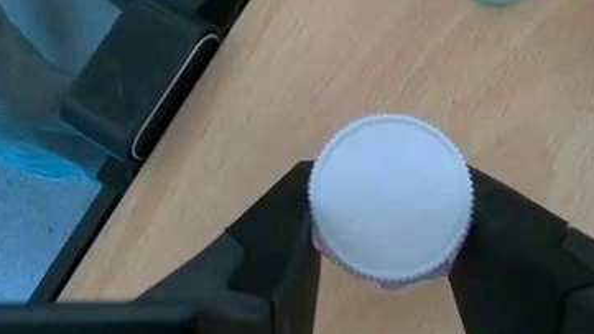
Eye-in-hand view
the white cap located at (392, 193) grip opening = 2.6cm
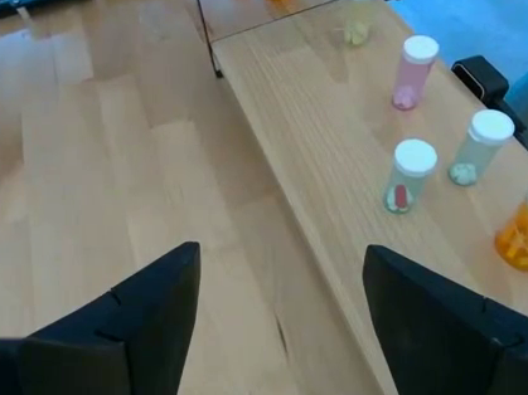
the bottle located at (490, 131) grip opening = 2.4cm
